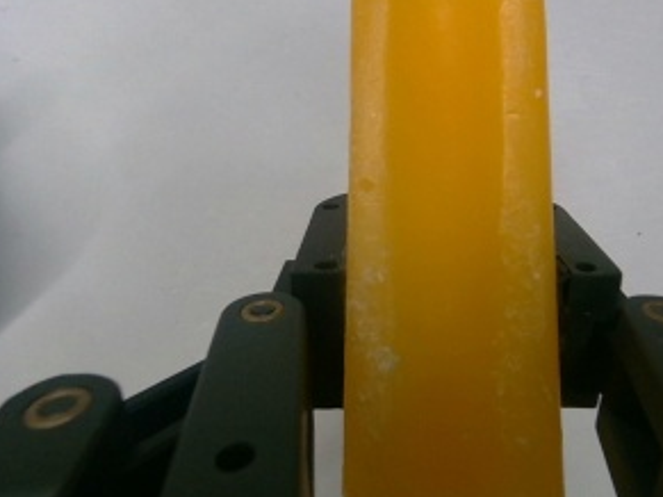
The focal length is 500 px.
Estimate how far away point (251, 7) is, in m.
0.197
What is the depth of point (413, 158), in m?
0.076
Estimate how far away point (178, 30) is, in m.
0.194
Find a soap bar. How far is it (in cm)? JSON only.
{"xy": [452, 400], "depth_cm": 7.1}
